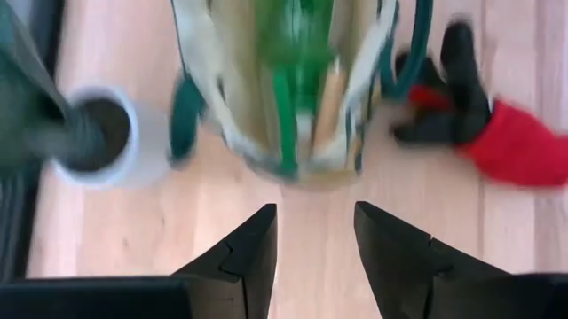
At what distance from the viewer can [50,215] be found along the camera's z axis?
0.339m

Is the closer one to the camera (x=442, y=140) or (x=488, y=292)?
(x=488, y=292)

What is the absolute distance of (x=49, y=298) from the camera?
36 mm

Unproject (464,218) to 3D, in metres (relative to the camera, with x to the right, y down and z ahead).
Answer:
(0.167, 0.053, 0.267)

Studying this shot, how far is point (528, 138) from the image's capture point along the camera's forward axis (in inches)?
8.36

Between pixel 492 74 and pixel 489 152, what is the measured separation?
97 mm

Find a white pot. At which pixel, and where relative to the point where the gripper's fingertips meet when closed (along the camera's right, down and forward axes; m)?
(133, 159), offset (-0.148, -0.021, 0.148)

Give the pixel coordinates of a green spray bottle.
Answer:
(286, 89)

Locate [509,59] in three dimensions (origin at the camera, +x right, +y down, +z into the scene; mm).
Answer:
(215, -99, 274)

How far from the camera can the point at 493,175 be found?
0.242 metres

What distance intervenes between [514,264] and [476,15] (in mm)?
241

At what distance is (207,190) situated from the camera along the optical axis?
309mm

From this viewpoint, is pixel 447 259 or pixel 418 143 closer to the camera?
pixel 447 259

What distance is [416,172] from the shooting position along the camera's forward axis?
27.8cm

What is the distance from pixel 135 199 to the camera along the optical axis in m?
0.323

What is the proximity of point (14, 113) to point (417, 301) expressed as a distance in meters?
0.217

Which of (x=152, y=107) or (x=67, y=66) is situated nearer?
(x=152, y=107)

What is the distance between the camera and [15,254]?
0.329m

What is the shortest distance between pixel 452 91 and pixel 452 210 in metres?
0.112
